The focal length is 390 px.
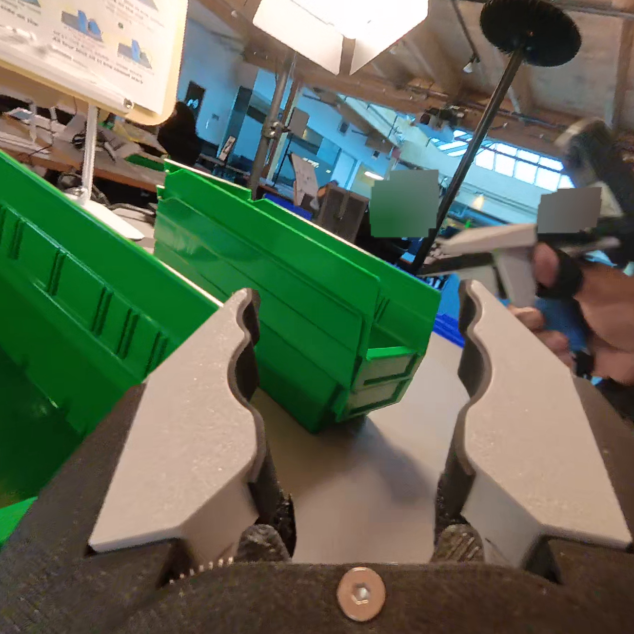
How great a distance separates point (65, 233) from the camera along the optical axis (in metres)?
0.23

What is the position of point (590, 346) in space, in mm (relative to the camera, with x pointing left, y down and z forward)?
(-203, 22, 268)

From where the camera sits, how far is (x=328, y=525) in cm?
21.8

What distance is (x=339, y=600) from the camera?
0.05 meters

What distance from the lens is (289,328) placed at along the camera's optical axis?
0.974 feet

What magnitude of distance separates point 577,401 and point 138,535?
0.09 m

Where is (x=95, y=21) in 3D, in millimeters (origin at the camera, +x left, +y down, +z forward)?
(276, -374, 549)

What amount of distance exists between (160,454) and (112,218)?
62.7 cm

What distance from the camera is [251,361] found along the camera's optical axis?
4.27 inches

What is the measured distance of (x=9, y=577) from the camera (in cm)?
6.0

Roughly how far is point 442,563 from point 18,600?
0.06 meters

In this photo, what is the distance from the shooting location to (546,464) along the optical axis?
66mm

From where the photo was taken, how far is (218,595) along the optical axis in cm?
5.1

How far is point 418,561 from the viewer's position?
0.21 meters

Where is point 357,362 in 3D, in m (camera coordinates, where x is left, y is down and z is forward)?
(-0.028, 0.031, 0.261)

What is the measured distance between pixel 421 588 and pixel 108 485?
0.179 feet
